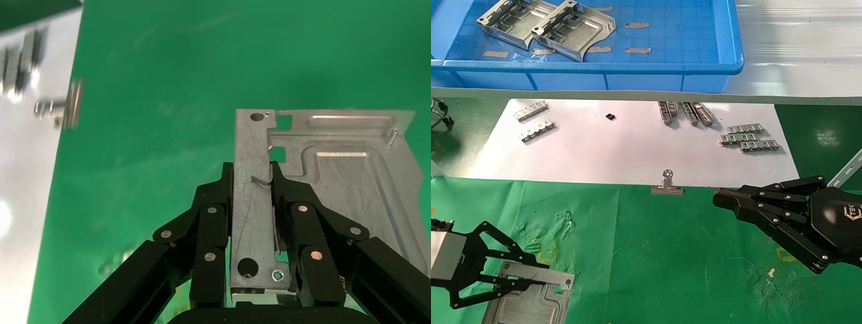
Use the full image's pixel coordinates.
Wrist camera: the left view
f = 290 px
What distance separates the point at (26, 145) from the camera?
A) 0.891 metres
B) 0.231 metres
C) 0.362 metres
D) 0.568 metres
D
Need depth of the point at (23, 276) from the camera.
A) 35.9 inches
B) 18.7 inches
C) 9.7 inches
B
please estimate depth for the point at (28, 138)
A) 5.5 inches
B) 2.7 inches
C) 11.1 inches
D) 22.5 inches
D
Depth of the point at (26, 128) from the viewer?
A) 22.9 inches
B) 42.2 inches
A
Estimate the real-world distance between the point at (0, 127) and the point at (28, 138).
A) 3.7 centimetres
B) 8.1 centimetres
B
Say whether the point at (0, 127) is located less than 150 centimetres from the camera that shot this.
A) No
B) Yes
B
